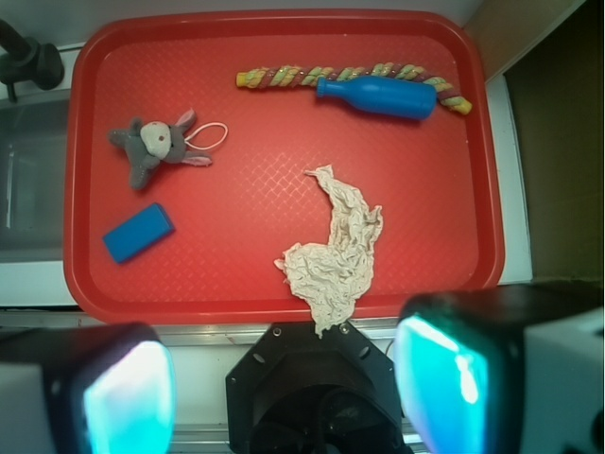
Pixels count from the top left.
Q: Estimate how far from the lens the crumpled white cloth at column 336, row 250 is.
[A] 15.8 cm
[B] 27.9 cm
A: B
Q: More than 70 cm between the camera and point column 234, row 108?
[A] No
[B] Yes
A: A
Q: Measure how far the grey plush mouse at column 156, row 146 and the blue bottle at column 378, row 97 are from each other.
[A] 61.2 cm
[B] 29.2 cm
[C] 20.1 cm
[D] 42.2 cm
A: C
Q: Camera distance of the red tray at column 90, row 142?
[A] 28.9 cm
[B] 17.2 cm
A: A
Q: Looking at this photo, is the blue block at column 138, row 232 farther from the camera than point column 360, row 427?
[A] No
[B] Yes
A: B
